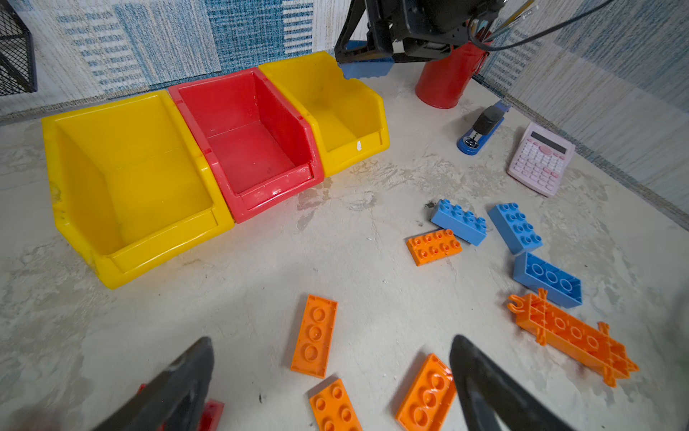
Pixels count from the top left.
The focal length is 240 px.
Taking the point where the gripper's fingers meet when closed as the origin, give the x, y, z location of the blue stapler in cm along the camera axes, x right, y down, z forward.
(24.2, -16.9, 29.2)
